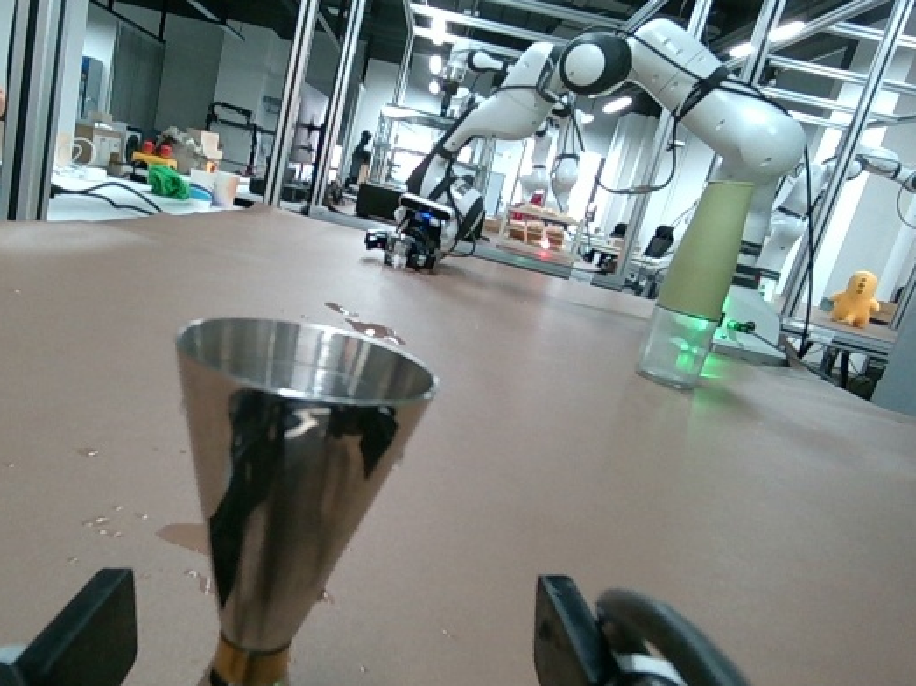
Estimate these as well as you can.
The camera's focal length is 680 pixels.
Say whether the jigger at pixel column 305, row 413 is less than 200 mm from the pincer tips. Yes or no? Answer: yes
